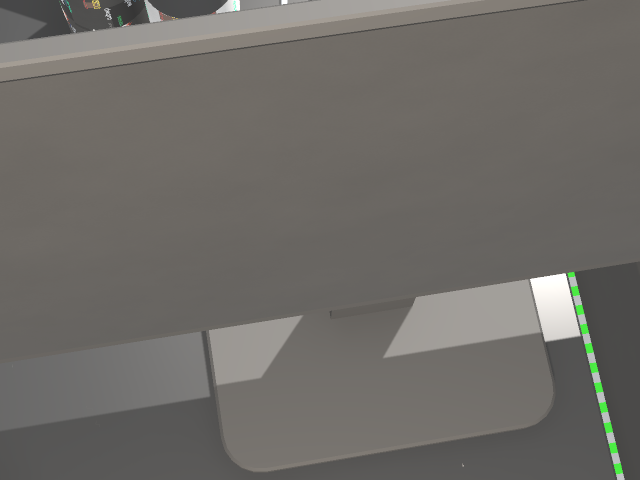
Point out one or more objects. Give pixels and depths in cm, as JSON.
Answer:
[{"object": "monitor", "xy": [323, 206], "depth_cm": 47.0}]

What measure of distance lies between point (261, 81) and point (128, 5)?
0.405 m

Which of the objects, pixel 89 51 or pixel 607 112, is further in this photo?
pixel 607 112

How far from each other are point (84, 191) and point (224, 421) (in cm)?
31.4

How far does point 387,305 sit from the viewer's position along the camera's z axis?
70.3cm

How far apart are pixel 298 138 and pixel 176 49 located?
8.6 centimetres

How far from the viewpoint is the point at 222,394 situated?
0.696 meters

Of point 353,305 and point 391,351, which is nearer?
point 353,305

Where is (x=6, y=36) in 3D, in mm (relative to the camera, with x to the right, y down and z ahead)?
(-228, -148, 784)

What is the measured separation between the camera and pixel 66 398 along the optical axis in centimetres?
70.3

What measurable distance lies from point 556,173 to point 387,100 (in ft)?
0.439

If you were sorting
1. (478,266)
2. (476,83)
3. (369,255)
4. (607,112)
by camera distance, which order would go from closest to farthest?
1. (476,83)
2. (607,112)
3. (369,255)
4. (478,266)

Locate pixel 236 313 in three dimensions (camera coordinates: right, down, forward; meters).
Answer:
(-0.048, 0.042, 0.617)

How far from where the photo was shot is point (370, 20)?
0.322 m

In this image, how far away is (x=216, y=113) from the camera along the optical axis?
14.31 inches

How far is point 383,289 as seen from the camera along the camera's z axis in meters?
0.622

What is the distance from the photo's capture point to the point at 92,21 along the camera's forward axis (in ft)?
2.384

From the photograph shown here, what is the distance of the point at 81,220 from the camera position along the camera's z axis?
436 millimetres
